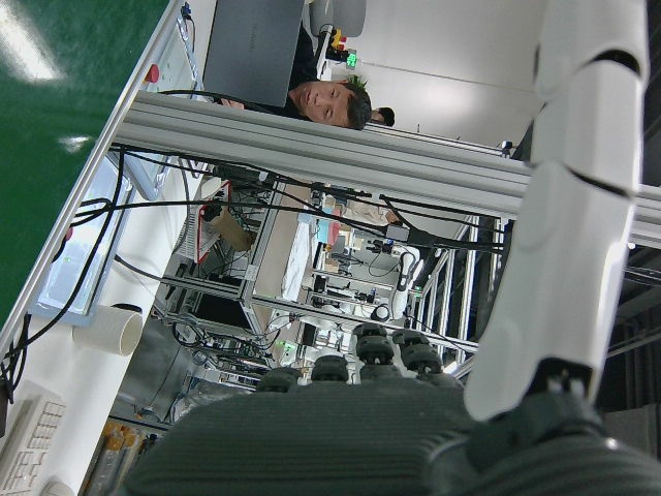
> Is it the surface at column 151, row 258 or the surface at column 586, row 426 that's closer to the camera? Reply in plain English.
I'd say the surface at column 586, row 426.
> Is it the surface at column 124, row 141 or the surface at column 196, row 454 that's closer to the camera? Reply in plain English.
I'd say the surface at column 196, row 454.
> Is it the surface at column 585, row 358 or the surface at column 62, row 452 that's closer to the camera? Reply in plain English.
I'd say the surface at column 585, row 358.
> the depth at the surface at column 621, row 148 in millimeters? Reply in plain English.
Maybe 84 millimeters.
